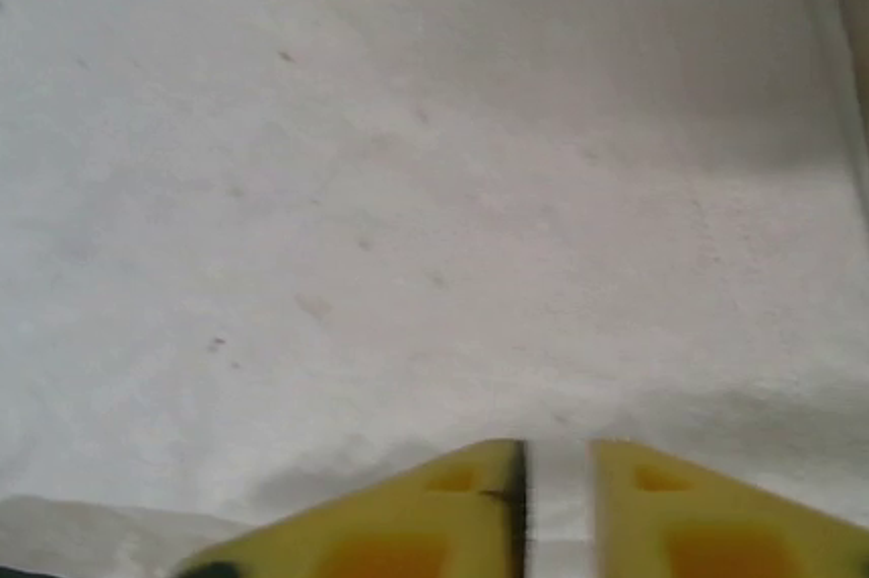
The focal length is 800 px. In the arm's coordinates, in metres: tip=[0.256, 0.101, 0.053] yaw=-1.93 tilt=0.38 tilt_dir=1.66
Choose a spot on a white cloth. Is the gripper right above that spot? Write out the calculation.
White cloth: at (370, 118)
Going straight down, the gripper lands at: (648, 249)
Offset right in the image ≈ -0.047 m
Offset up in the image ≈ 0.015 m
Image right, in the arm's axes = (cos(yaw), sin(yaw)) = (cos(-1.93), sin(-1.93)) = (-0.352, -0.936)
Image up, in the arm's axes = (-sin(yaw), cos(yaw)) = (0.936, -0.352)
Move = offset right · image right + offset up · image up = -0.047 · (-0.352, -0.936) + 0.015 · (0.936, -0.352) = (0.031, 0.039) m
New position = tip + move = (0.256, 0.101) + (0.031, 0.039) = (0.287, 0.140) m
Distance to move = √(0.031² + 0.039²) = 0.050 m
Lined up (within 0.02 m)? 0.050 ≥ 0.02, so no
